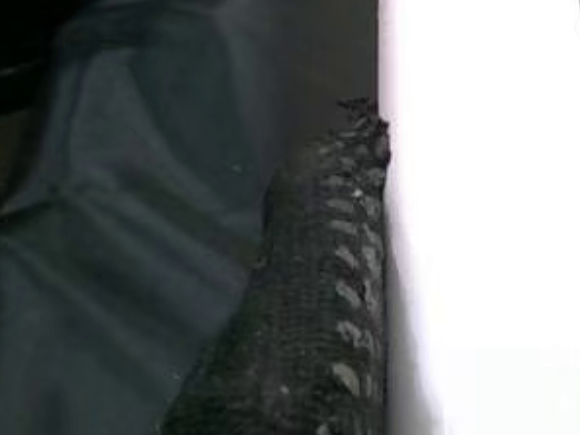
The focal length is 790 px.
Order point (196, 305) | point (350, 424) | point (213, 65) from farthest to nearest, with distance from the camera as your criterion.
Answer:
point (213, 65), point (196, 305), point (350, 424)

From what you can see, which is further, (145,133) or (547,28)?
(145,133)

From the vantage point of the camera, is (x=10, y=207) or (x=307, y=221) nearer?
(x=307, y=221)

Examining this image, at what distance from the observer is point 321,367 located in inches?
2.51

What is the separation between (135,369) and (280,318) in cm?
13.9

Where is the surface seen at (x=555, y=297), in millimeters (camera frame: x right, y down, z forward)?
(27, 8, 78)

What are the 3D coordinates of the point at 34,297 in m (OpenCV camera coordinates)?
(-0.063, 0.019, 0.215)

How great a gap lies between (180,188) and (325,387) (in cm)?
19.2

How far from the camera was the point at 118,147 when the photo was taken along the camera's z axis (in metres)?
0.264

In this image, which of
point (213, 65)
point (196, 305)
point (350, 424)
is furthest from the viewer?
point (213, 65)

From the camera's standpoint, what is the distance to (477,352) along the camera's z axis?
7.7 centimetres

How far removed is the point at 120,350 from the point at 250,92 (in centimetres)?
12.3

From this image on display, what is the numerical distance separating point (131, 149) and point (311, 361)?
8.27 inches

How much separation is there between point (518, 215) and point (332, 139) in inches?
0.89

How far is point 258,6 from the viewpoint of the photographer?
0.346 meters

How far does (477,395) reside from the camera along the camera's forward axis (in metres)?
0.075

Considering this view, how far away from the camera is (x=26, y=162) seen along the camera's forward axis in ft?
0.844

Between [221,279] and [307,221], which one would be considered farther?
[221,279]

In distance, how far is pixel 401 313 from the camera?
8.1cm

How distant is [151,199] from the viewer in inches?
9.69

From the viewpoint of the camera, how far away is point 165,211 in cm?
24.2

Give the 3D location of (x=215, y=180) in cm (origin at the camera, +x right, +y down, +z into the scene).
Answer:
(-2.3, -1.2, 25.5)
